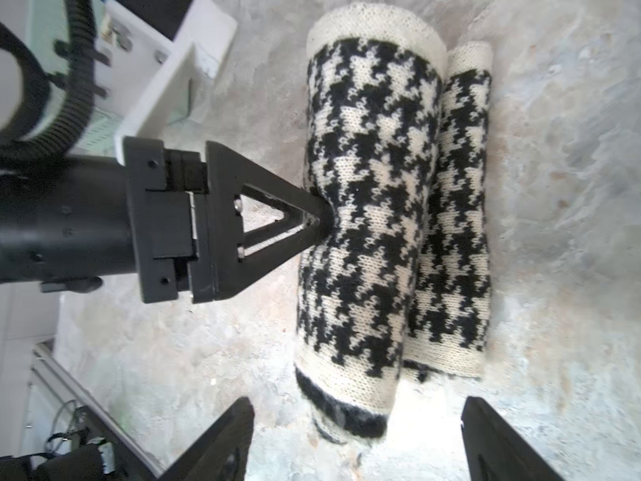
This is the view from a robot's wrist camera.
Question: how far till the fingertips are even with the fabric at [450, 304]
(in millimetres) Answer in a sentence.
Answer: Depth-wise, along the approach, the fabric at [450, 304] lies in front of the fingers by 90 mm.

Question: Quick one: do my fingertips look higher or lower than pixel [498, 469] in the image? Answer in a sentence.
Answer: The fingertips are higher in the image.

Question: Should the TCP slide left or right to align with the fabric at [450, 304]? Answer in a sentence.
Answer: Measured against the claw, the fabric at [450, 304] lies right.

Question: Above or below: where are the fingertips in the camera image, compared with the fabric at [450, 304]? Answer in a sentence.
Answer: The fingertips appear below the fabric at [450, 304] in the camera image.

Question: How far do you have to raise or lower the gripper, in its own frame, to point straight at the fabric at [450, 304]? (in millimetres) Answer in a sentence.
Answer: The up/down offset of the fabric at [450, 304] from the tool axis, in the gripper frame, is 26 mm down.

